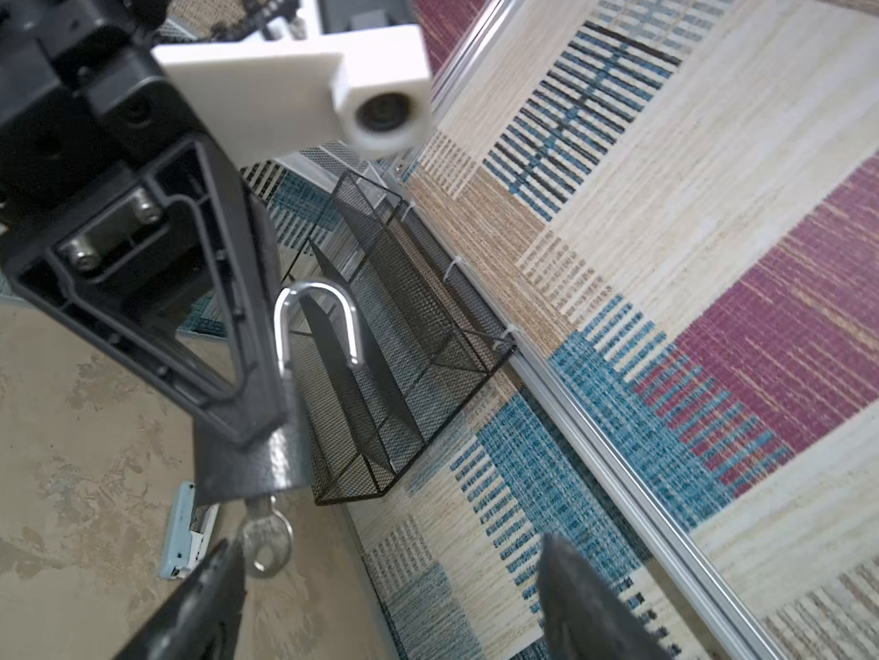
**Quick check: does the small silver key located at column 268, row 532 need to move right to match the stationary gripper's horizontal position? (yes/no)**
Yes

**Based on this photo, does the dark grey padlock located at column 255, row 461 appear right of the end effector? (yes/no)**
No

